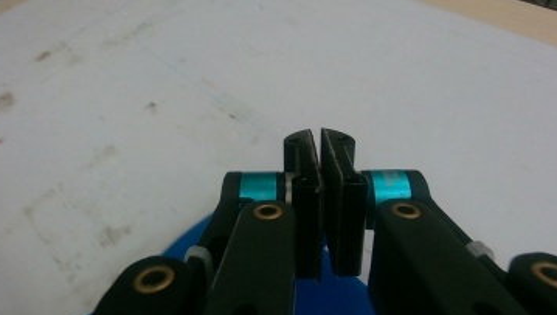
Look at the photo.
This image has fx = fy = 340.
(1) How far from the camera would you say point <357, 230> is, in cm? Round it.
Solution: Its depth is about 9 cm.
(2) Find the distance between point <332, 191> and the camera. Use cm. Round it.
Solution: The camera is 9 cm from point <332, 191>.
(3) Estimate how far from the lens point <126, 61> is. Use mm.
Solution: About 330 mm from the camera.
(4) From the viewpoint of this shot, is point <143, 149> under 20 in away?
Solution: Yes.
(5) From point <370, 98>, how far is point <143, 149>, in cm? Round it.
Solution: It's about 18 cm.
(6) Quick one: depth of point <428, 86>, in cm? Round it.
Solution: Estimated at 26 cm.
